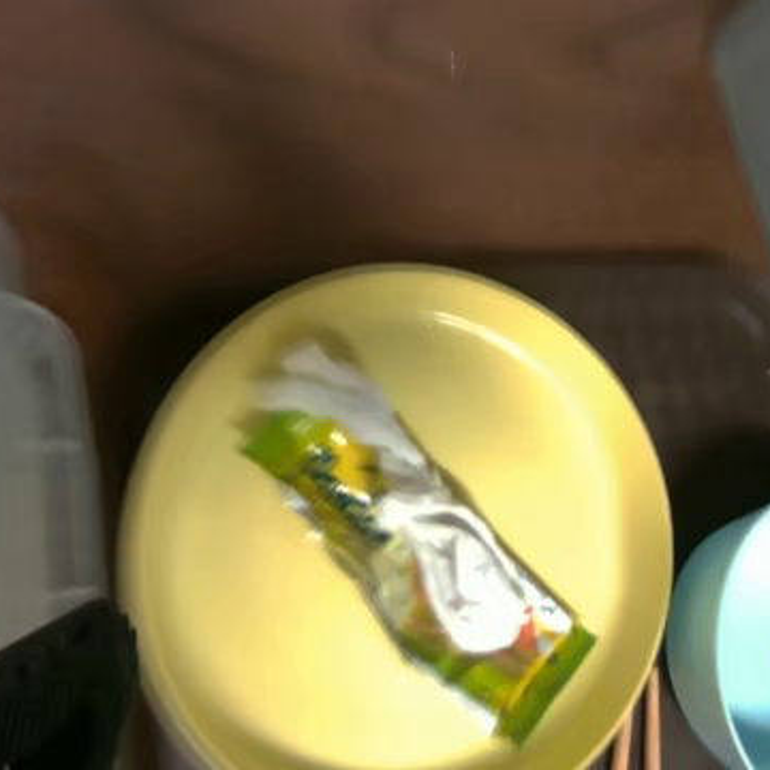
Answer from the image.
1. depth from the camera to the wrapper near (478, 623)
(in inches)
approximately 8 inches
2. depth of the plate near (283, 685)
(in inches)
approximately 9 inches
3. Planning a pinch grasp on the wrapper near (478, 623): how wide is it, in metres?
approximately 0.04 metres
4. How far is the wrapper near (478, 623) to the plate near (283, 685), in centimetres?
approximately 6 centimetres
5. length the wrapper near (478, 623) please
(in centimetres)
approximately 14 centimetres
